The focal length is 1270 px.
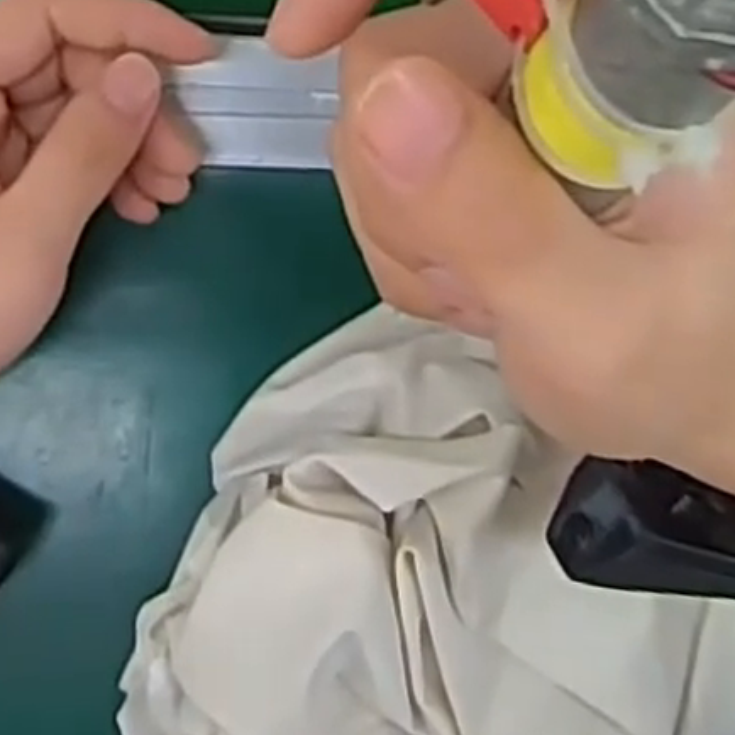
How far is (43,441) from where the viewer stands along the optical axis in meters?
0.400

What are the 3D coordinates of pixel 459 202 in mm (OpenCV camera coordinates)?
(13, -24, 186)

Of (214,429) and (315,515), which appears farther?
(214,429)

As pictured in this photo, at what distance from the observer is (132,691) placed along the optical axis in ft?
1.286

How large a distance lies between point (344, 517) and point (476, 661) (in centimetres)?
6.4

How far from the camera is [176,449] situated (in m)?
0.402

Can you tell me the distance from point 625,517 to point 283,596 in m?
0.105

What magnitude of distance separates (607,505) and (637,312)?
0.373 feet

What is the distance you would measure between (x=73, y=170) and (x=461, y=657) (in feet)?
0.602

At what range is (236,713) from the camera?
0.357m

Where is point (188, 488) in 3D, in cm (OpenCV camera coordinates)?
(-5.7, 3.9, 40.2)

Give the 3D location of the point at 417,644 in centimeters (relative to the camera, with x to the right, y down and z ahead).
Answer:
(1.5, 8.1, 36.7)

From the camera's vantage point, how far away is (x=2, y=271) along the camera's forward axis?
33.1 centimetres

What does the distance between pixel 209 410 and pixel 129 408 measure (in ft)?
0.083

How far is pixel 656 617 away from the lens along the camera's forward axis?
0.386 m

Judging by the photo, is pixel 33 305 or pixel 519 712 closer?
pixel 33 305

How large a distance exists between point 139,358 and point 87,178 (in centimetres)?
8.3

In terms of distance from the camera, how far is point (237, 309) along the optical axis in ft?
1.319

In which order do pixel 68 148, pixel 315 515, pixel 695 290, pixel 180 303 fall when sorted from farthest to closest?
pixel 180 303 > pixel 315 515 > pixel 68 148 > pixel 695 290

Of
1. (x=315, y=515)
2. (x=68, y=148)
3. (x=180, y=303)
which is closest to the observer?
(x=68, y=148)

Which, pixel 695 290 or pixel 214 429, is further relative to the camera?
pixel 214 429

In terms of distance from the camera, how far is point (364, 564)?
0.359 meters

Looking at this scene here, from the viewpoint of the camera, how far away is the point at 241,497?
0.384 meters
